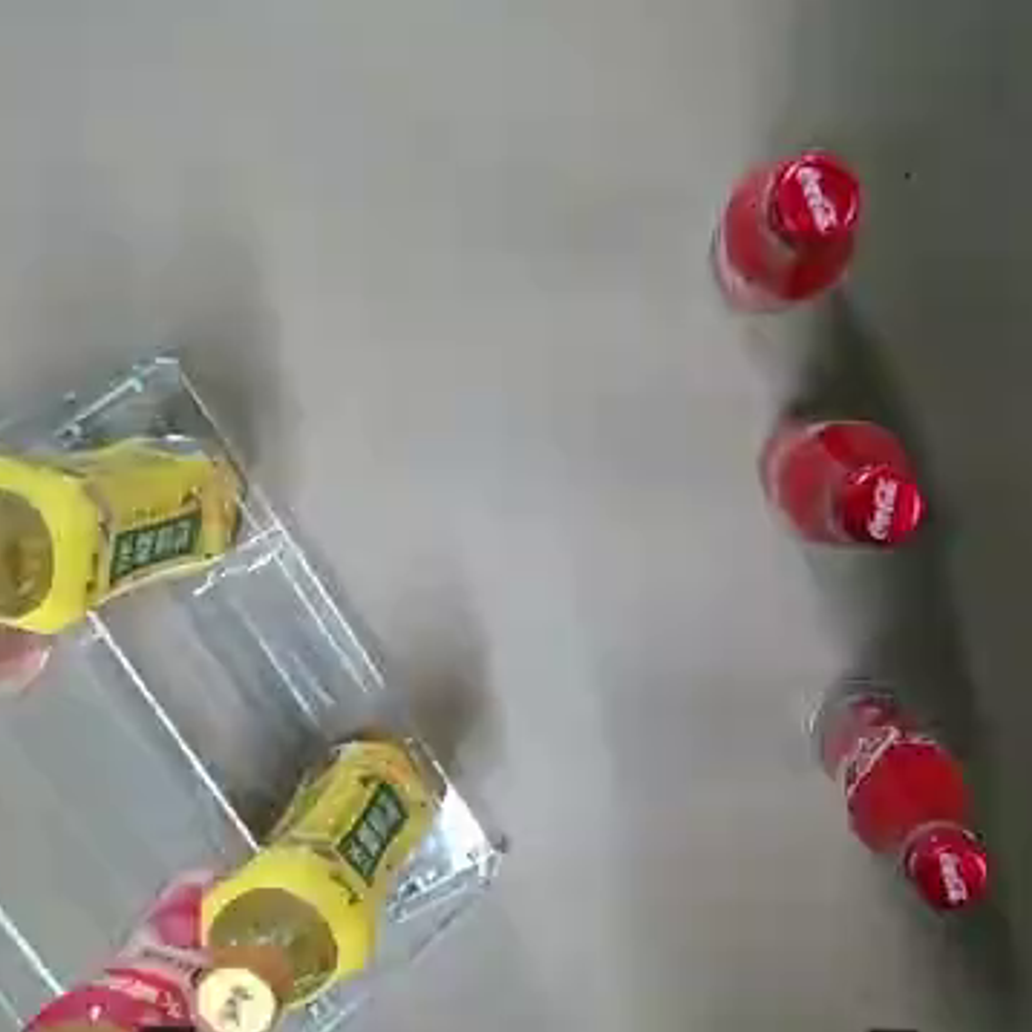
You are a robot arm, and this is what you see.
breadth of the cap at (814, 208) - 29 mm
